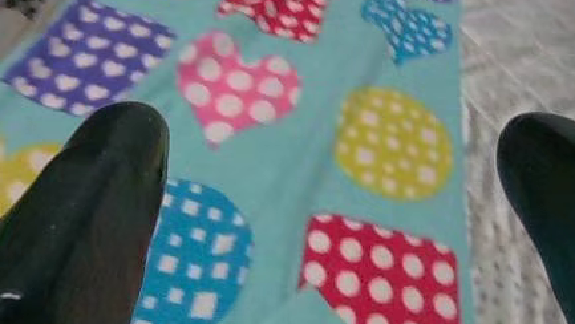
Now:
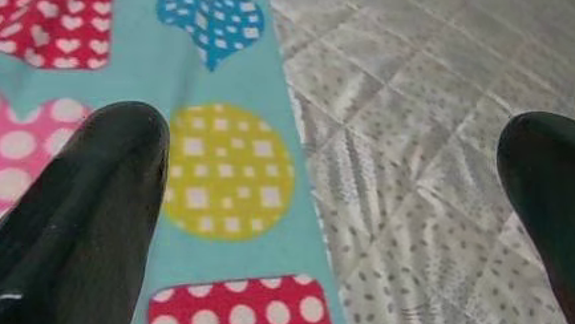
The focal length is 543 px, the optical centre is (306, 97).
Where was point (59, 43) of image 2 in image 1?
[282, 18]
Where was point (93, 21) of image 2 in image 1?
[310, 8]
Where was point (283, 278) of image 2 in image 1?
[424, 239]
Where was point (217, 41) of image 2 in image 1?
[406, 45]
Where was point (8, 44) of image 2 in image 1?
[248, 9]
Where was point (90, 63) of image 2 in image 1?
[302, 37]
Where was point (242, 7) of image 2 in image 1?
[433, 23]
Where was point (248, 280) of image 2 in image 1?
[394, 231]
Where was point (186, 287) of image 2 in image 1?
[342, 217]
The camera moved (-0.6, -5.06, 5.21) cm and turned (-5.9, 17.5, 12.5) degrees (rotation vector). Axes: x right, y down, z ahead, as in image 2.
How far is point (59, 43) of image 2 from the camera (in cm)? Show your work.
Match in image 1: (282, 18)
Lens distortion: small
Without the rotation = (282, 18) rotated by (5.9, -17.5, -12.5) degrees = (82, -21)
Disparity in y = -21 − 43 = -64 px
Pixels from centre = -21 − 97 = -118 px
Depth = (focal length × move down − pixels from centre × move ahead) / disparity = (543 × (-5.06) − (-118) × 5.21) / (-64) = (-2747.58 − (-614.78)) / (-64) = -2132.8 / (-64) = 33.3 cm
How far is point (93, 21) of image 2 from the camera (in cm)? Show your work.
Match in image 1: (310, 8)
Lens distortion: small
Without the rotation = (310, 8) rotated by (5.9, -17.5, -12.5) degrees = (111, -36)
Disparity in y = -36 − 21 = -57 px
Pixels from centre = -36 − 97 = -133 px
Depth = (focal length × move down − pixels from centre × move ahead) / disparity = (543 × (-5.06) − (-133) × 5.21) / (-57) = (-2747.58 − (-692.93)) / (-57) = -2054.65 / (-57) = 36.0 cm
